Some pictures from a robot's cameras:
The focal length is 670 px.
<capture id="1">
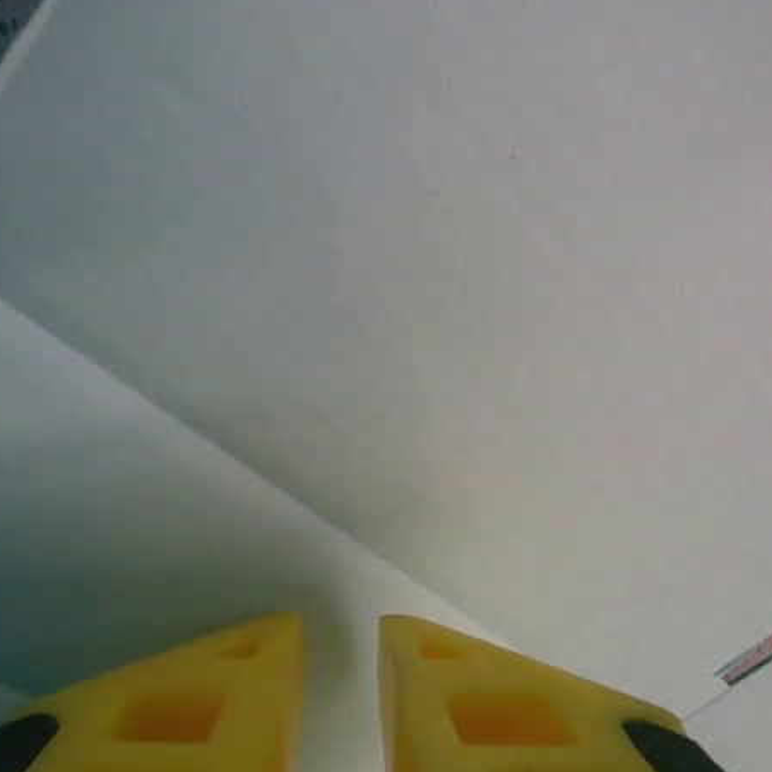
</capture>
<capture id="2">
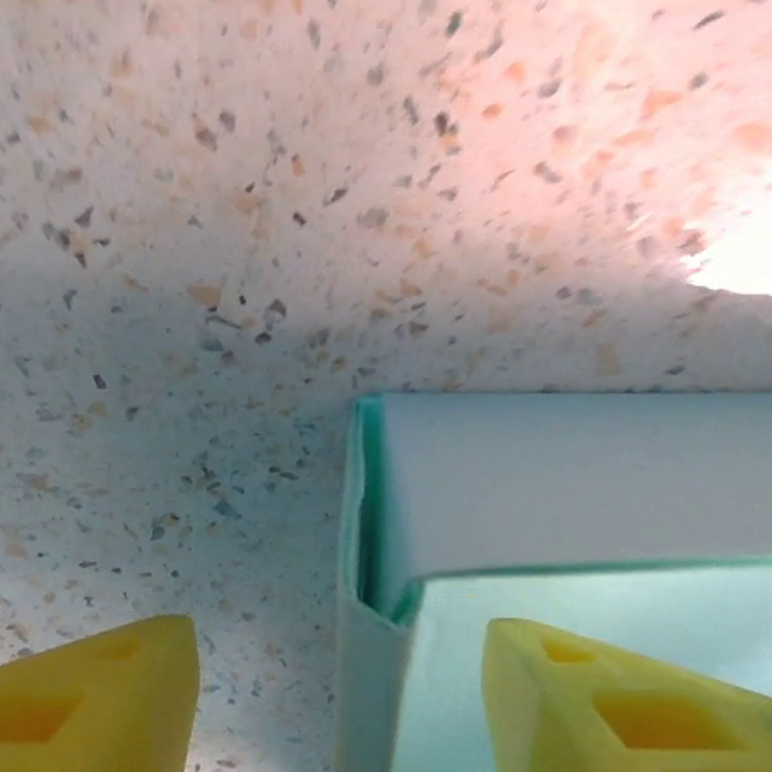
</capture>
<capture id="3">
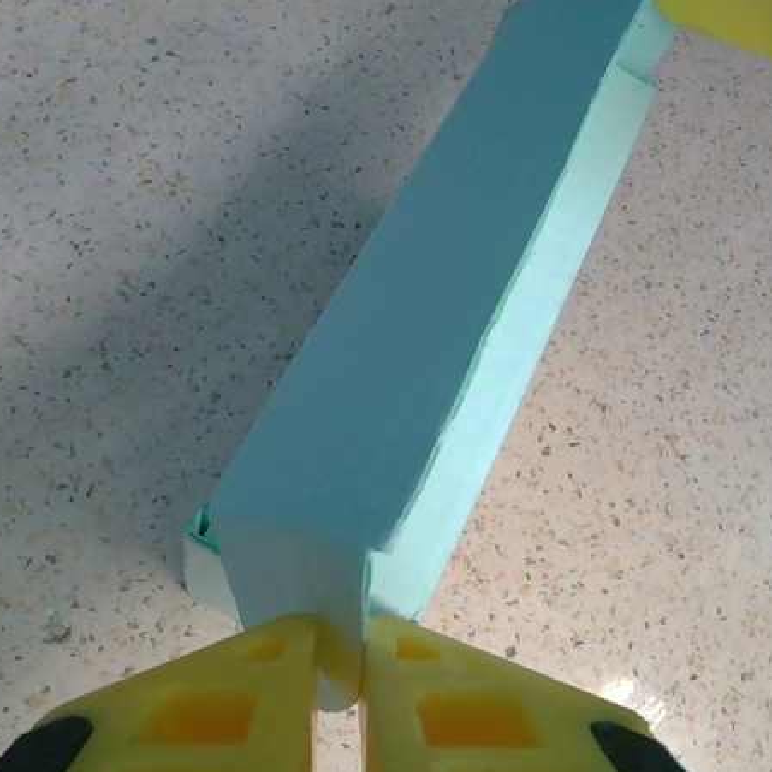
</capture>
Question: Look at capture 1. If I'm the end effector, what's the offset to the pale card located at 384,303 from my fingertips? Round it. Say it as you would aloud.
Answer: right by one centimetre, up by five centimetres and forward by one centimetre

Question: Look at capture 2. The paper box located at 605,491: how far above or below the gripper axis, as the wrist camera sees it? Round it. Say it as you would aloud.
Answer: up by three centimetres

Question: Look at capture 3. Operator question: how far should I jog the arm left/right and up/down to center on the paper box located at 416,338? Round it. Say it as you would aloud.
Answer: right by one centimetre and up by four centimetres

